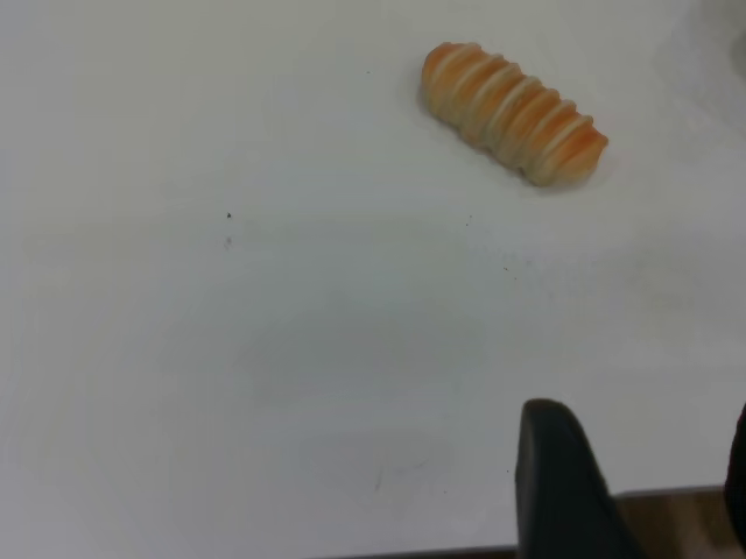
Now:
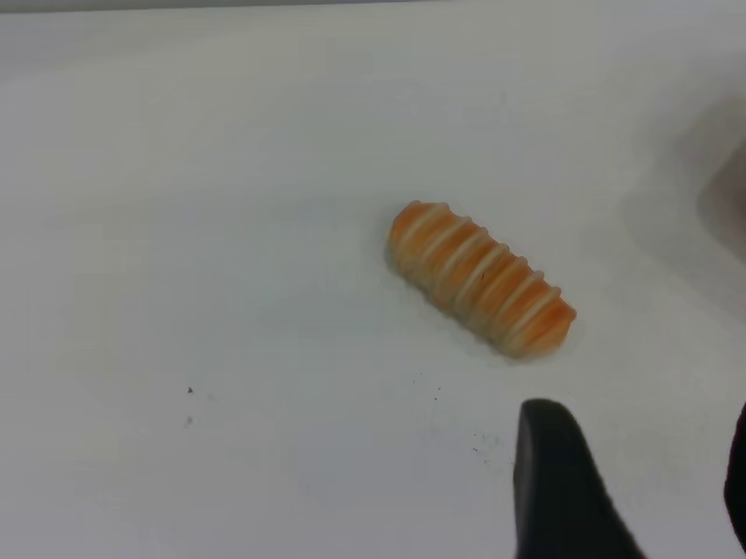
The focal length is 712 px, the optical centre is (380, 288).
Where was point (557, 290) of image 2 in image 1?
[589, 118]
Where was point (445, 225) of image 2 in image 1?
[475, 60]
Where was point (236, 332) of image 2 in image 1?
[273, 168]
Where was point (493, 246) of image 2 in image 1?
[523, 78]
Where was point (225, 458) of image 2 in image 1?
[266, 276]
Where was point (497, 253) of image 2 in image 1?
[527, 84]
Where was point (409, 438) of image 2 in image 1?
[442, 260]
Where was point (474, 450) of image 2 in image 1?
[505, 270]
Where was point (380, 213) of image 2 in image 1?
[411, 62]
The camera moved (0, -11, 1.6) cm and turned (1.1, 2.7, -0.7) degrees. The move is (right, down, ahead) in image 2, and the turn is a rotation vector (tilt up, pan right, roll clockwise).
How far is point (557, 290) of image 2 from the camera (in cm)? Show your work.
In image 1: (589, 118)
Lens distortion: small
Without the rotation = (589, 118) rotated by (-1.1, -2.7, 0.7) degrees = (554, 137)
Disparity in y = 137 - 290 = -153 px
Pixels from centre = 137 - 288 = -151 px
Depth = (focal length × move down - pixels from centre × move ahead) / disparity = (712 × (-11) - (-151) × 1.6) / (-153) = (-7832 - (-241.6)) / (-153) = -7590.4 / (-153) = 49.6 cm
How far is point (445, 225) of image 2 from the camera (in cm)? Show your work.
In image 1: (475, 60)
Lens distortion: small
Without the rotation = (475, 60) rotated by (-1.1, -2.7, 0.7) degrees = (443, 77)
Disparity in y = 77 - 225 = -148 px
Pixels from centre = 77 - 288 = -211 px
Depth = (focal length × move down - pixels from centre × move ahead) / disparity = (712 × (-11) - (-211) × 1.6) / (-148) = (-7832 - (-337.6)) / (-148) = -7494.4 / (-148) = 50.6 cm
